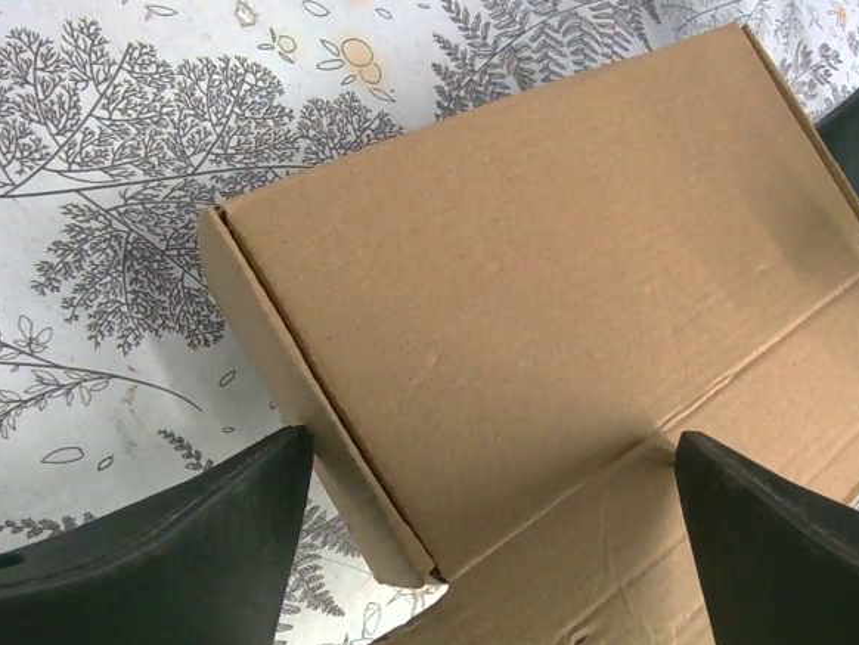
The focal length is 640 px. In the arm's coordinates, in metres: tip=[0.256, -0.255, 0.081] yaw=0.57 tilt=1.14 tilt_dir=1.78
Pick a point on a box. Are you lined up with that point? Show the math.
Box: at (579, 276)
Spot straight below the gripper: (497, 440)
Error right in the picture ≈ 0.016 m
Error up in the picture ≈ 0.041 m
Picture right, in the arm's axes = (cos(yaw), sin(yaw)) = (cos(0.57), sin(0.57)) = (0.842, 0.540)
Picture up, in the arm's axes = (-sin(yaw), cos(yaw)) = (-0.540, 0.842)
Move = error right × picture right + error up × picture up = 0.016 × (0.842, 0.540) + 0.041 × (-0.540, 0.842) = (-0.009, 0.043) m
Target = tip + move = (0.256, -0.255) + (-0.009, 0.043) = (0.247, -0.212) m
Distance to move = √((-0.009)² + 0.043²) = 0.044 m
Lined up (within 0.02 m)? 0.044 ≥ 0.02, so no
